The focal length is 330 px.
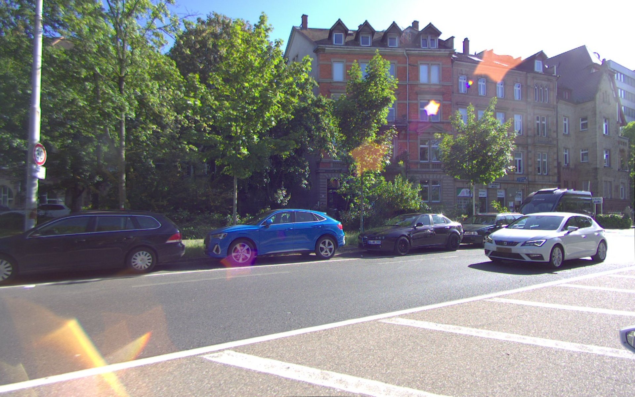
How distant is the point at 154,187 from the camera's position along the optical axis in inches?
641

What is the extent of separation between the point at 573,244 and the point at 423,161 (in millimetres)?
23585

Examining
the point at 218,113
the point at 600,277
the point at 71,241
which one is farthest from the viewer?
the point at 218,113

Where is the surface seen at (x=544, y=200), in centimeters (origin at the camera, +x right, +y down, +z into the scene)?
(1370, -4, 1988)

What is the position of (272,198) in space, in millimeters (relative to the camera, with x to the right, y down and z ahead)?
(-2825, -125, 19369)

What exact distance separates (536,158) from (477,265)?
114ft

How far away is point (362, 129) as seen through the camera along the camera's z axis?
13.9 meters

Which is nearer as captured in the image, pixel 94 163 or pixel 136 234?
pixel 136 234

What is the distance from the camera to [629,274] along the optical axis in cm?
703

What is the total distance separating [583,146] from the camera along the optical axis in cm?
3743

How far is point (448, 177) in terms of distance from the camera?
105ft

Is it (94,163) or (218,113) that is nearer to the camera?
(218,113)

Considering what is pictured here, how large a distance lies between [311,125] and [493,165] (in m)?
10.2

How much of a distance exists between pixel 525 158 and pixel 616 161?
19.9m

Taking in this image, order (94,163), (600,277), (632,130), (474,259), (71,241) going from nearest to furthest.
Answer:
(600,277)
(71,241)
(474,259)
(94,163)
(632,130)

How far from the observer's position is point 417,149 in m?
31.8

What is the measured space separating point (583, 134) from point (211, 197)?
137 ft

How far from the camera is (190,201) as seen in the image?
17.0m

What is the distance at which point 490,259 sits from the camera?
8.87m

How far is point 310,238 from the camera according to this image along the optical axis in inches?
397

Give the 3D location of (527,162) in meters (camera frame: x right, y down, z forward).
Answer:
(22.16, -3.96, 34.72)

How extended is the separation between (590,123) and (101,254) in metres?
46.9
